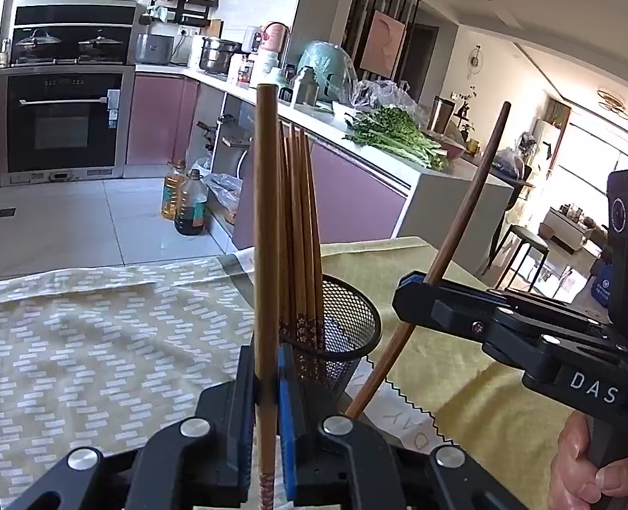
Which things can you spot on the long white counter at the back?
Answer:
There are metal pots, bottles and containers, plastic bags, and a pile of leafy green vegetables.
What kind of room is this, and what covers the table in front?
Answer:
It is a home kitchen area, and the table is covered with cloth in a pale patterned section and a plain yellowish-green section.
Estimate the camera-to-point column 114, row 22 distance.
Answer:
1877 millimeters
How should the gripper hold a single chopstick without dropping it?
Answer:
Close the jaws gently but firmly around its shaft and keep it steady, since it is thin and can roll or slip.
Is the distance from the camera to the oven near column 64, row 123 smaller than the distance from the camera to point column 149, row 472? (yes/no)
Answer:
No
